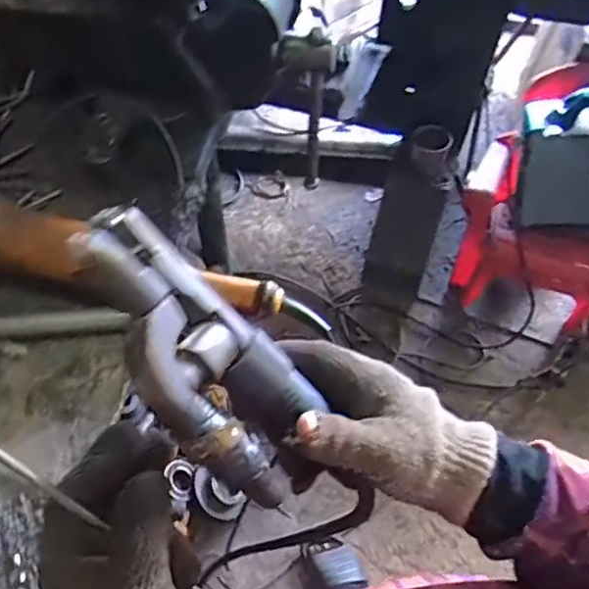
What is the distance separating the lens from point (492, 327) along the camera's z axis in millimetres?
1564

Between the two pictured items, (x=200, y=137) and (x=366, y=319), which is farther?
(x=366, y=319)

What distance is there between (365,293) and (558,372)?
1.675ft

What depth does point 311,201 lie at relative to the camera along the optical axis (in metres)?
1.754

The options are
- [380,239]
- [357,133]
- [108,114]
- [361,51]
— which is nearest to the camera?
[108,114]

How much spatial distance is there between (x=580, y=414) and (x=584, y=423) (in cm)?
2.4

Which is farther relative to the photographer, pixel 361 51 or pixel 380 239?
pixel 380 239

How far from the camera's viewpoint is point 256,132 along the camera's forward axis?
1833 millimetres

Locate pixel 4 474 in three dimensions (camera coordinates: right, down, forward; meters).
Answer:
(-0.248, 0.154, 0.495)

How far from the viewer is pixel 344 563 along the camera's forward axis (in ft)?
4.047

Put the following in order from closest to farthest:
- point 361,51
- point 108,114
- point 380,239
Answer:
point 108,114 → point 361,51 → point 380,239

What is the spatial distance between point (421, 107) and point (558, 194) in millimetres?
397

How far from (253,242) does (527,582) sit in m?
1.374

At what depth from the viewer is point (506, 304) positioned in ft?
5.030

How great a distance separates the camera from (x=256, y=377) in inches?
13.26

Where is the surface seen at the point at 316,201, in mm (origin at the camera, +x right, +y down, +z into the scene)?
(61, -269, 1760)

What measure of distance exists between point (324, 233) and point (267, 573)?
90.3 cm

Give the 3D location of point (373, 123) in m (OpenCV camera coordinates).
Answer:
(0.209, -0.451, 1.631)

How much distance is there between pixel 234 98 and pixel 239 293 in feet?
0.707

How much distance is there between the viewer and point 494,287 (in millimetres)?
1530

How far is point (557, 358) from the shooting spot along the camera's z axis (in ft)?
4.947

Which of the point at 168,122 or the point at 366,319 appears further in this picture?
the point at 366,319

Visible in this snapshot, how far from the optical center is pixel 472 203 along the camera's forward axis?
142.1 cm
